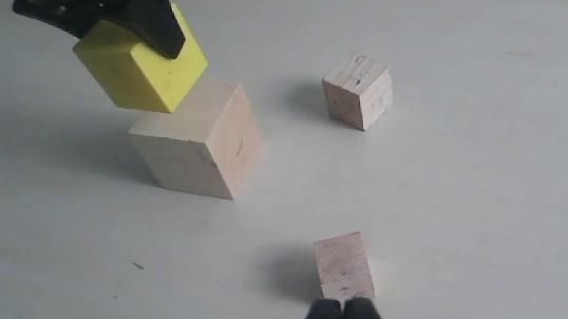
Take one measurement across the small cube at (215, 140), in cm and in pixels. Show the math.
True span ≈ 11.0 cm
Endpoints: (154, 174), (255, 119)
Span in the image = √((255 − 154)² + (174 − 119)²) = 115 px
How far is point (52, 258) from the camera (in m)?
0.489
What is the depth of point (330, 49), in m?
0.626
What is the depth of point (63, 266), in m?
0.480
